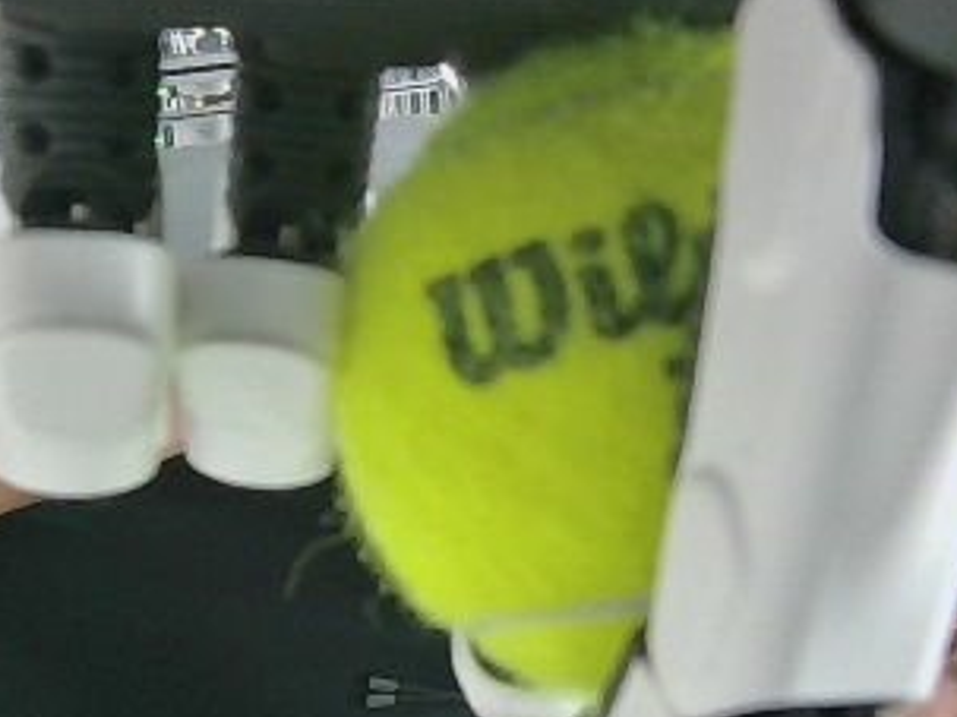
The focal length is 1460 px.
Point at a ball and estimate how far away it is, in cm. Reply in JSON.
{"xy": [598, 355], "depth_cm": 10.4}
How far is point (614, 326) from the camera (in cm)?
10.4
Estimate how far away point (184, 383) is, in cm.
13.4
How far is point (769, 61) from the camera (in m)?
0.077
